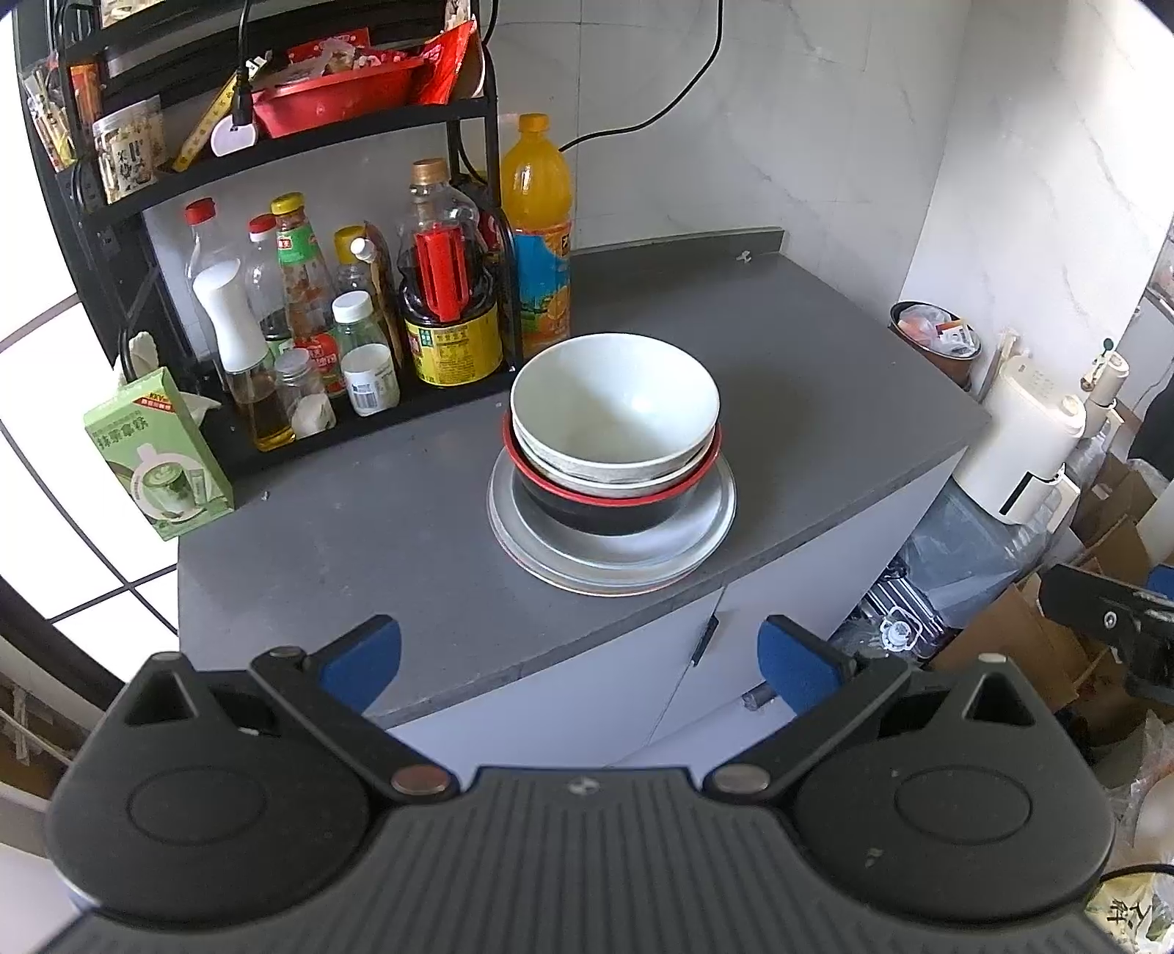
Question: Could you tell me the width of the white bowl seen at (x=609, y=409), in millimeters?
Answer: 154

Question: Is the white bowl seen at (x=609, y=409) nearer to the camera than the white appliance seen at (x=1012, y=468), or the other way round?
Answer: white bowl

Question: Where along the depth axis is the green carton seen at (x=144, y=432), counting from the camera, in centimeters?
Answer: 35.3

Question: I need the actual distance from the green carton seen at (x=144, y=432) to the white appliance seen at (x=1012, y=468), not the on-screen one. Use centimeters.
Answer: 116.7

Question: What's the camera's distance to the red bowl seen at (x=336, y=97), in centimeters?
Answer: 32.9

